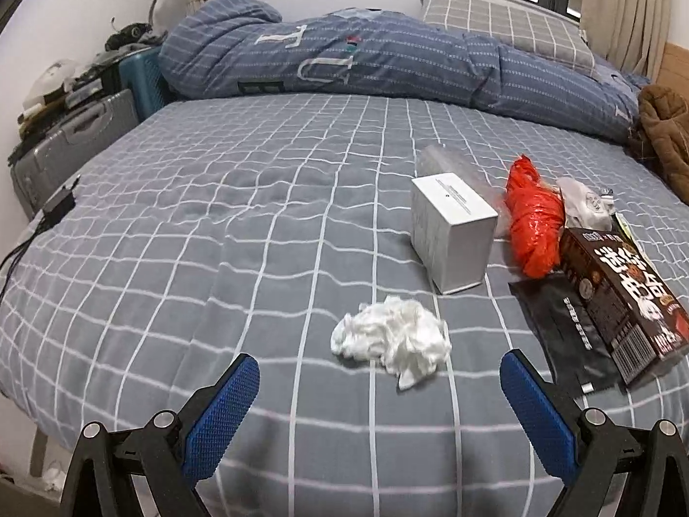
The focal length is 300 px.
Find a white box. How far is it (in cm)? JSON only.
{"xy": [452, 224], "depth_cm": 19.0}
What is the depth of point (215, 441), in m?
0.070
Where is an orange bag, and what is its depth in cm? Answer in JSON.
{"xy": [536, 209], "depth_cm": 23.6}
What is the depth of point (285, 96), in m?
0.696
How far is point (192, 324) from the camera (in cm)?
18.8
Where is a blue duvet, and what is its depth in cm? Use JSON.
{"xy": [235, 48], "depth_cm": 63.8}
